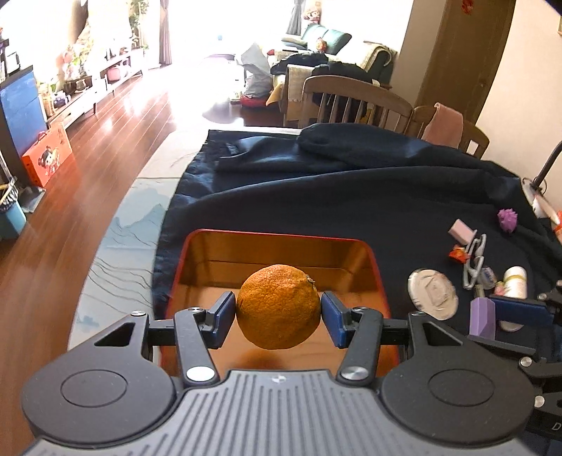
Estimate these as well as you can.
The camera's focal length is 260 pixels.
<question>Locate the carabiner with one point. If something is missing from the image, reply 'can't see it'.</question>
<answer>(x=474, y=261)</answer>
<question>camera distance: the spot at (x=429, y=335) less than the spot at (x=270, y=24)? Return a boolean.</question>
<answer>true</answer>
